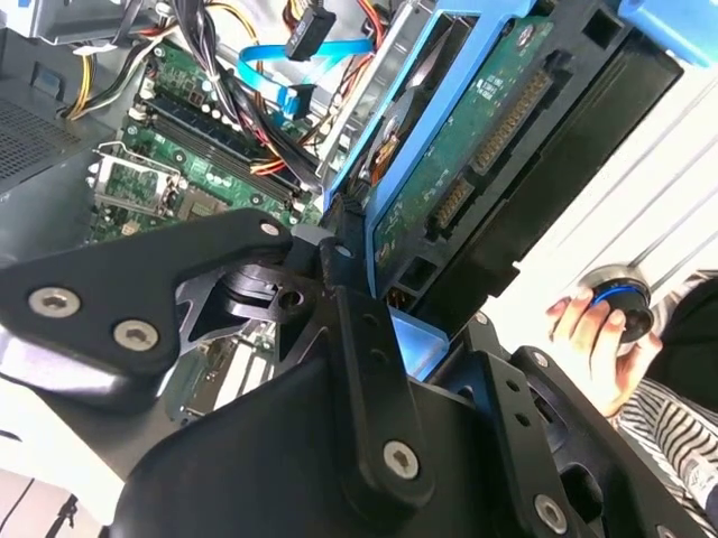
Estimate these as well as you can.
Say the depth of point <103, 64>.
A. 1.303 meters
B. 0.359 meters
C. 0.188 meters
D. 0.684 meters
B
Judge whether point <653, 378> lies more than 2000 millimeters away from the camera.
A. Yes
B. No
B
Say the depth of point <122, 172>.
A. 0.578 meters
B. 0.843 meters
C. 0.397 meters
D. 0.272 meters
C
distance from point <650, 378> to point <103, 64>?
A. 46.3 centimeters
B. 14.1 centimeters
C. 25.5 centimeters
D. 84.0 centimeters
D
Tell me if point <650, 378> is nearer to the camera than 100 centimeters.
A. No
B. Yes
B
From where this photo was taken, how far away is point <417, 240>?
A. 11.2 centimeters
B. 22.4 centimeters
A
